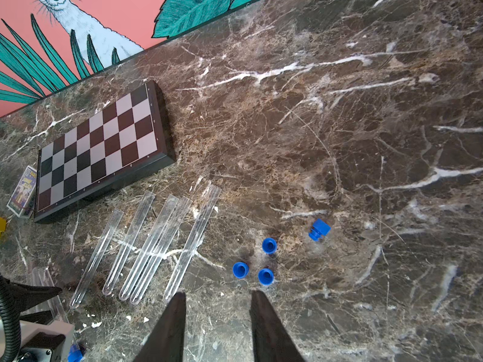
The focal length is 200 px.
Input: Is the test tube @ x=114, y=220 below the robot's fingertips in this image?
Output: No.
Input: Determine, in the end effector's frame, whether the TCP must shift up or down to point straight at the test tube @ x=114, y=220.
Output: It's down.
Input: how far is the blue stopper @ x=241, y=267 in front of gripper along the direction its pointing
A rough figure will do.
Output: The blue stopper @ x=241, y=267 is 11 cm ahead.
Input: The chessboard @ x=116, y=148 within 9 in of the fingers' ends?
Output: no
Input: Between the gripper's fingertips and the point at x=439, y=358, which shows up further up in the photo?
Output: The gripper's fingertips are further up in the photo.
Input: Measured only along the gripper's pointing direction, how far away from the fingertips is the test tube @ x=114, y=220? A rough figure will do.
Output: 21 cm more.
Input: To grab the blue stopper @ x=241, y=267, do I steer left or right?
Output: Right, judging by the image.
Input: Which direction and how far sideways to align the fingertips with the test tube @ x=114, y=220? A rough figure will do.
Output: That's 17 cm left.
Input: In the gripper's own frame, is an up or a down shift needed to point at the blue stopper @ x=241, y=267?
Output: The gripper should go down.
